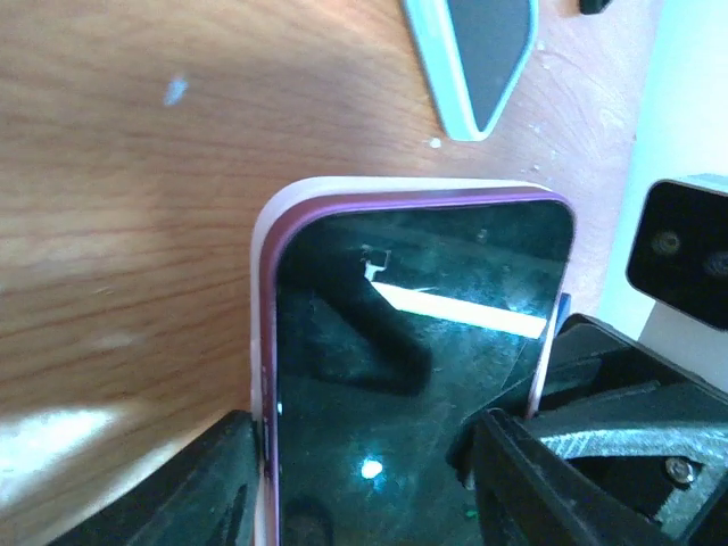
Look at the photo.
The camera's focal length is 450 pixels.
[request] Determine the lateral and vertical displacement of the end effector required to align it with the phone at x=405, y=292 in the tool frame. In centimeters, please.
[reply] About 0.7 cm to the right and 3.2 cm up.
